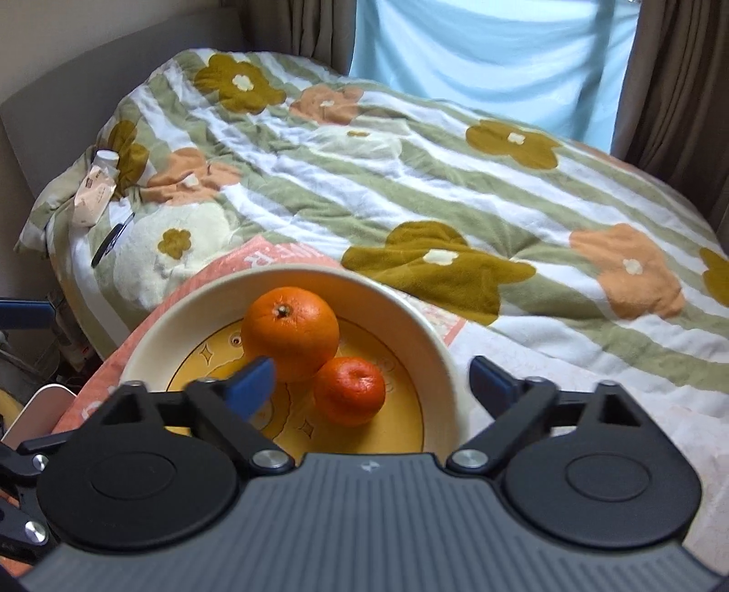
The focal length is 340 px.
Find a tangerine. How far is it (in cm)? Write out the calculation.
Pixel: (350, 390)
Endpoints: (312, 392), (386, 392)
Size in pixels = 386 - 312 = 74 px
True size ~ 3.9 cm
Depth = focal length * true size / size in pixels = 340 * 3.9 / 74 = 17.9 cm
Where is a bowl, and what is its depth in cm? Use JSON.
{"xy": [438, 346], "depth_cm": 18.1}
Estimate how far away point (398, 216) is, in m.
0.621
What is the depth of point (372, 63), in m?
1.266
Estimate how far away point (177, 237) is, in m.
0.547
